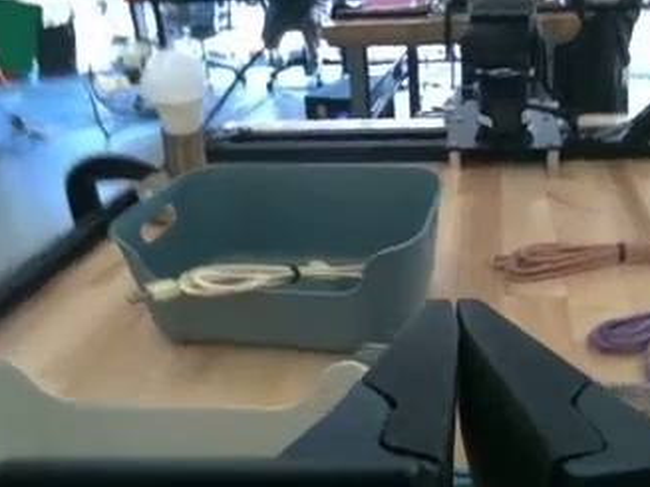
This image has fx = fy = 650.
**Question:** What is the distance between the spot at (321, 102) and the spot at (627, 235), measured point to point? In centimeters, please. No need to be exact. Just the number.
**Answer:** 228

**Question:** Need depth of the spot at (110, 36) from the camera. In centimeters, please. No need to be exact. Just the number.
**Answer:** 466

**Question:** Estimate the distance from the camera to the spot at (416, 2). In centimeters, please. No need to be exact. Just the number.
**Answer:** 207

**Question:** what depth is the spot at (627, 235) at
In centimeters, please. No need to be exact. Just the number.
**Answer:** 51

**Question:** From the camera, how far is the spot at (40, 12)? In centimeters, please. No need to be exact. Just the number.
**Answer:** 463

